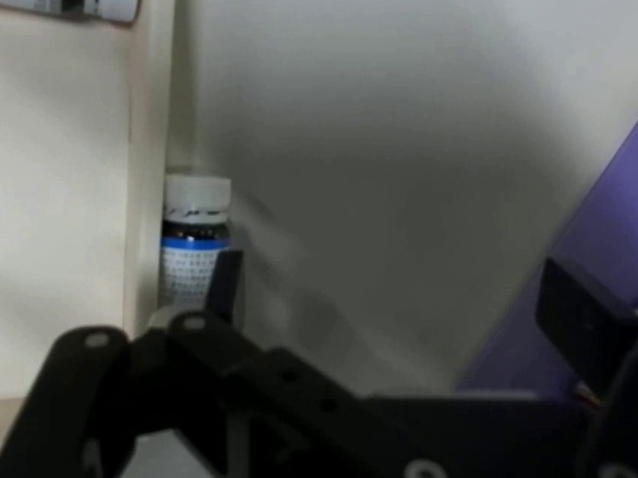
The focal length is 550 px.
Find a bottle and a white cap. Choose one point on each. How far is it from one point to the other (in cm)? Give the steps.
Bottle: pixel (194, 241), depth ≈ 16.9 cm
White cap: pixel (197, 193), depth ≈ 17.1 cm
Difference across the image ≈ 1.5 cm
Depth difference = 17.1 - 16.9 = 0.2 cm
Distance = √(difference across the image² + depth difference²) = √(1.5² + 0.2²) = 1.5 cm
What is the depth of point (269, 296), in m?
0.20
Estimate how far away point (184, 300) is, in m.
0.17
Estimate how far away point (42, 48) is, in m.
0.16
